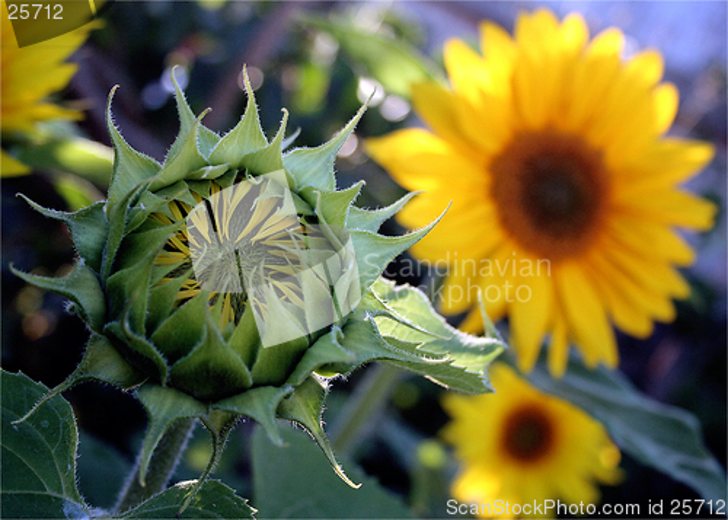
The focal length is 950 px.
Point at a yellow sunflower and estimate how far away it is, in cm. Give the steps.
Position in the image: (552, 185)
Opposite edges: (488, 22), (616, 363)
Size in the image = √((616 - 488)² + (363 - 22)²) = 364 px
Real size ≈ 14.0 cm
Distance = focal length × real size / size in the image = 950 × 14.0 / 364 = 36.5 cm
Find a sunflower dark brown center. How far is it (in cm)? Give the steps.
Position in the image: (549, 192)
Opposite edges: (530, 133), (570, 255)
Size in the image = √((570 - 530)² + (255 - 133)²) = 128 px
Real size ≈ 5.2 cm
Distance = focal length × real size / size in the image = 950 × 5.2 / 128 = 38.6 cm
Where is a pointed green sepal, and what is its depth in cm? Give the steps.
Position in the image: (95, 370)
Opposite edges: (13, 421), (123, 359)
Size in the image = √((123 - 13)² + (421 - 359)²) = 126 px
Real size ≈ 2.8 cm
Distance = focal length × real size / size in the image = 950 × 2.8 / 126 = 21.1 cm
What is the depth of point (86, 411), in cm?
37.2
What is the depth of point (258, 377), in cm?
22.0
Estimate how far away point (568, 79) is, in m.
0.362
